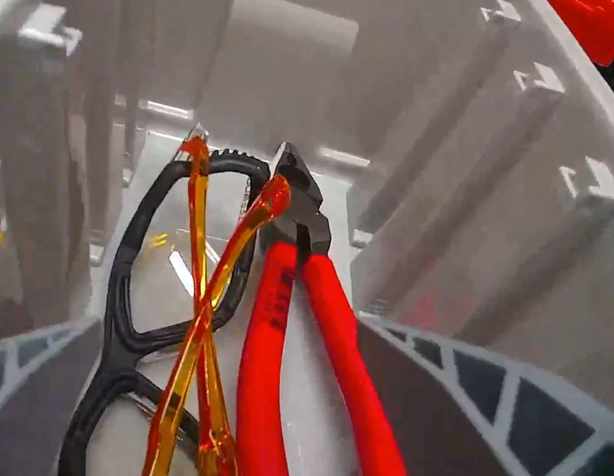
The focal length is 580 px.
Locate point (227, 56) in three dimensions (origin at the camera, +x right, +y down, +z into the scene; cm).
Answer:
(-3.4, -7.9, 24.4)

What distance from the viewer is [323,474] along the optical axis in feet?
0.630

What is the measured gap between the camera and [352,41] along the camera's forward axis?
0.239 meters

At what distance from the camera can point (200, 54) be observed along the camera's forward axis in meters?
0.243

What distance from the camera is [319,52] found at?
0.796 feet

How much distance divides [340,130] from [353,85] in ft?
0.076

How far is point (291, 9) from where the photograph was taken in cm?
23.1

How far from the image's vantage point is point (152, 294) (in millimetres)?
210

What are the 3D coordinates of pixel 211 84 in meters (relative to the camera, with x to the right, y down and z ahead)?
(-0.042, -0.068, 0.252)

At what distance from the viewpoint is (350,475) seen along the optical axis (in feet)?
0.642

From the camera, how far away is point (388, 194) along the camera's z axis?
252 mm

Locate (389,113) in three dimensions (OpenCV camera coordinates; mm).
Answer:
(38, -55, 258)

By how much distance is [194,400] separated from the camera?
0.189m
